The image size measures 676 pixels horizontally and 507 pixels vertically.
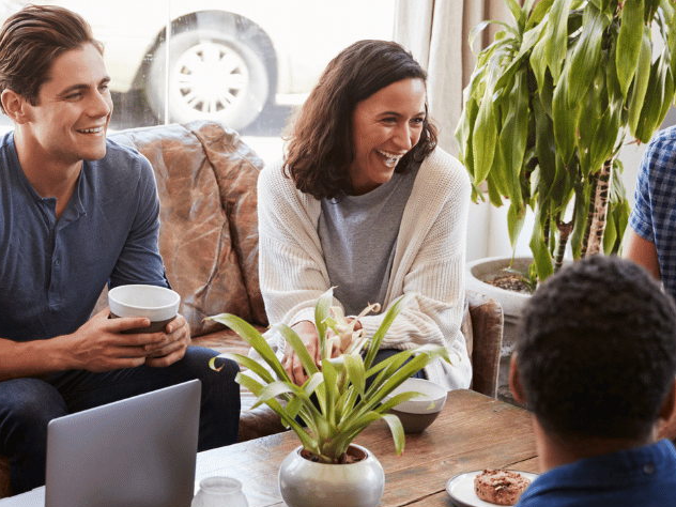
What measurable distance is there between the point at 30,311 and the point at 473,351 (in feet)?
3.72

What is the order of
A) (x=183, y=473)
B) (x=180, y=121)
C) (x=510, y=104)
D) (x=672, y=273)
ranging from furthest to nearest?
1. (x=180, y=121)
2. (x=510, y=104)
3. (x=672, y=273)
4. (x=183, y=473)

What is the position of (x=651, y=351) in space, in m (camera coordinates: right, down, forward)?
(0.27, 0.08, 1.01)

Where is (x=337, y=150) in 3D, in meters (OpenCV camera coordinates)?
(0.00, -0.24, 2.76)

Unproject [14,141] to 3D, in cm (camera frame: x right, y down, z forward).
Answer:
(-70, -24, 257)

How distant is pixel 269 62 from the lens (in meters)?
4.15

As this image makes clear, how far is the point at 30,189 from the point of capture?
2541 mm

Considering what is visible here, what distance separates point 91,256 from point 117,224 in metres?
0.10

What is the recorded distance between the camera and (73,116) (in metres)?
2.47

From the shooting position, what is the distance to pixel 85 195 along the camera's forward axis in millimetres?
2629

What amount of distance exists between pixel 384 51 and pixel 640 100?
76cm

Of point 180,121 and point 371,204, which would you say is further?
point 180,121

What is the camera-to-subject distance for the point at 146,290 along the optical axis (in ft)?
7.62

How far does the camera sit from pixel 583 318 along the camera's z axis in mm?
1009

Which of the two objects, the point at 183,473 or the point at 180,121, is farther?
the point at 180,121

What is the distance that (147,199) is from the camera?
2.75m

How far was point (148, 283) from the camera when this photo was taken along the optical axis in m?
2.72

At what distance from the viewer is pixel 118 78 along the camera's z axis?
376 cm

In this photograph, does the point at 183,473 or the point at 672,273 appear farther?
the point at 672,273

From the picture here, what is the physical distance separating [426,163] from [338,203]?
9.0 inches

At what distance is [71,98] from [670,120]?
240 cm

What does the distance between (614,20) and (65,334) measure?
62.6 inches

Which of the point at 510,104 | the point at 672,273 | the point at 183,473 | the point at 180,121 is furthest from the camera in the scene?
the point at 180,121
